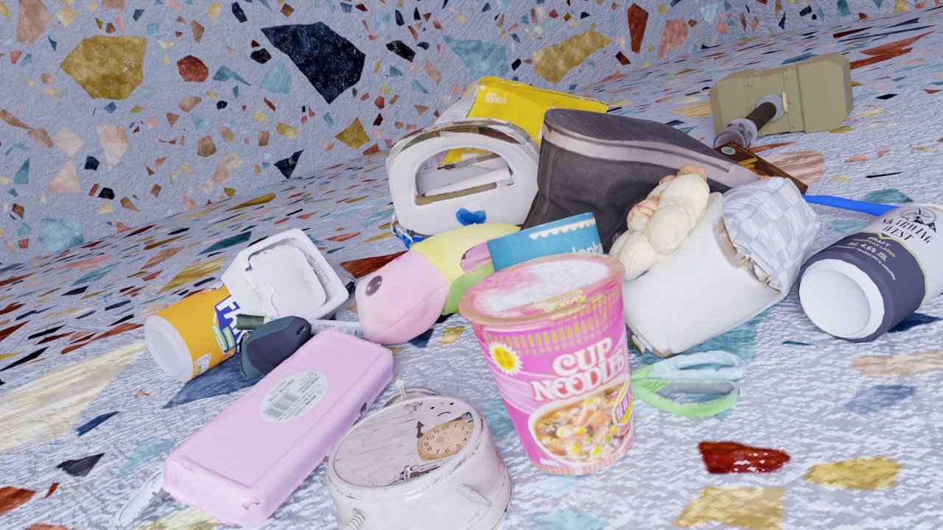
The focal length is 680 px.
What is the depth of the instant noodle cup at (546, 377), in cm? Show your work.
Opposite edges: (552, 255), (553, 474)
Actual size across the view ≈ 13.1 cm
Size in the image = √((553 − 552)² + (474 − 255)²) = 219 px
Distance from the camera = focal length × actual size ÷ size in the image = 680 × 13.1 ÷ 219 = 40.7 cm
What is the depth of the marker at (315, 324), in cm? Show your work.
Opposite edges: (235, 321), (362, 330)
Actual size across the view ≈ 12.7 cm
Size in the image = √((362 − 235)² + (330 − 321)²) = 127 px
Distance from the camera = focal length × actual size ÷ size in the image = 680 × 12.7 ÷ 127 = 68.0 cm
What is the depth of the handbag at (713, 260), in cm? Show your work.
Opposite edges: (799, 191), (641, 351)
Actual size across the view ≈ 17.0 cm
Size in the image = √((799 − 641)² + (351 − 191)²) = 225 px
Distance from the camera = focal length × actual size ÷ size in the image = 680 × 17.0 ÷ 225 = 51.4 cm
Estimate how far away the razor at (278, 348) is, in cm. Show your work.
Opposite edges: (243, 373), (308, 322)
Actual size across the view ≈ 7.6 cm
Size in the image = √((308 − 243)² + (373 − 322)²) = 83 px
Distance from the camera = focal length × actual size ÷ size in the image = 680 × 7.6 ÷ 83 = 62.3 cm
